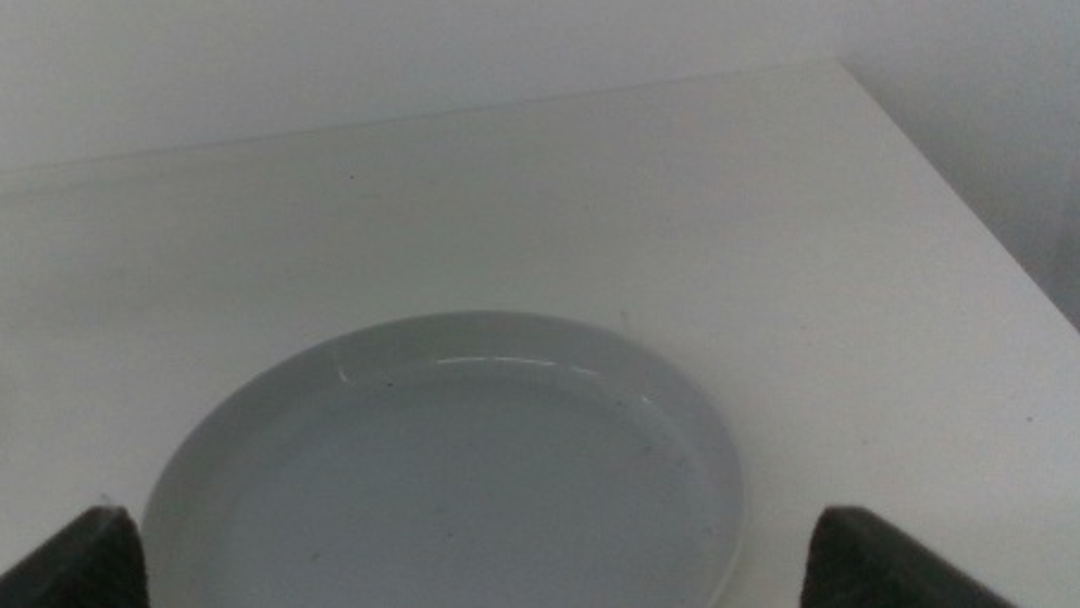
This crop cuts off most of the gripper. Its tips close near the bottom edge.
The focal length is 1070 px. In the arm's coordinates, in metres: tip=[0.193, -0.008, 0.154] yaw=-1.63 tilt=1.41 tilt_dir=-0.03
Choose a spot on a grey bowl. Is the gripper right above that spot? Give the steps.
Grey bowl: pixel (451, 516)
Where the gripper would land: below the picture
Offset right in the picture ≈ -0.016 m
Offset up in the picture ≈ 0.177 m
Picture right, in the arm's axes = (cos(yaw), sin(yaw)) = (cos(-1.63), sin(-1.63)) = (-0.059, -0.998)
Picture up, in the arm's axes = (-sin(yaw), cos(yaw)) = (0.998, -0.059)
Move = offset right × picture right + offset up × picture up = -0.016 × (-0.059, -0.998) + 0.177 × (0.998, -0.059) = (0.178, 0.006) m
Goal = tip + move = (0.193, -0.008) + (0.178, 0.006) = (0.371, -0.002) m
Distance to move = √(0.178² + 0.006²) = 0.178 m
Lined up (within 0.02 m)? 0.178 ≥ 0.02, so no
